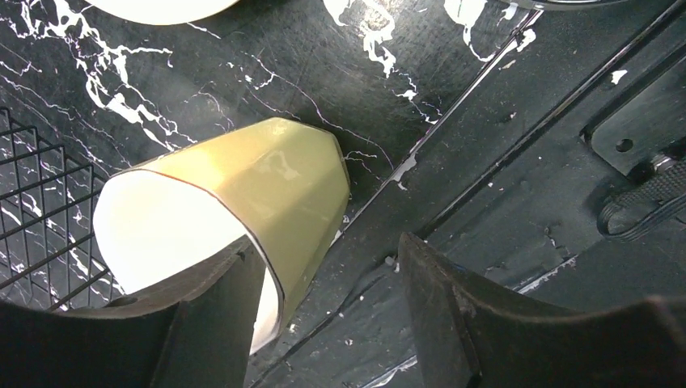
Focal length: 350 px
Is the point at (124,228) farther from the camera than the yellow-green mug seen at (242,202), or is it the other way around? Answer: Comparing the yellow-green mug seen at (242,202) and the point at (124,228), the more distant object is the point at (124,228).
